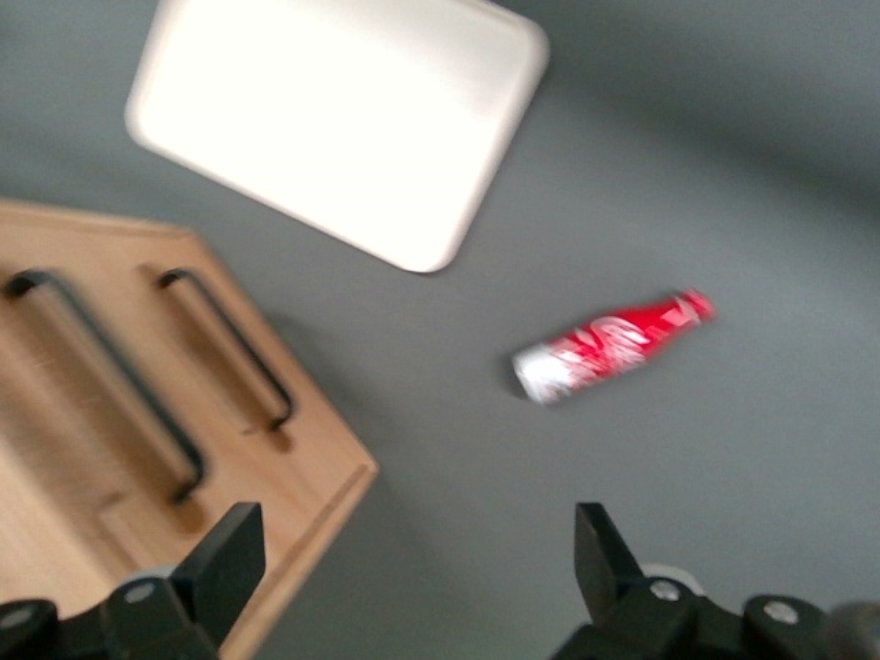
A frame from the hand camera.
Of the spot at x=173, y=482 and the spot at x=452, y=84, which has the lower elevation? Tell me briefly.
It's the spot at x=452, y=84.
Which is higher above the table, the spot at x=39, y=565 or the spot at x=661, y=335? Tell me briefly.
It's the spot at x=39, y=565.
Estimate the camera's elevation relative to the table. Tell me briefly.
It's 55.1 cm up.
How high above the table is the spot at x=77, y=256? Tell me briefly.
Its height is 17.2 cm.
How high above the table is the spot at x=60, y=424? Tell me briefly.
It's 28.5 cm up.
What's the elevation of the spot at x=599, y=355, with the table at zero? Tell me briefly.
Its height is 3.3 cm.
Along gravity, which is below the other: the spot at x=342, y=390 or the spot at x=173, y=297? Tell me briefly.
It's the spot at x=342, y=390.
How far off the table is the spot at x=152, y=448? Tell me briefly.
It's 25.6 cm up.
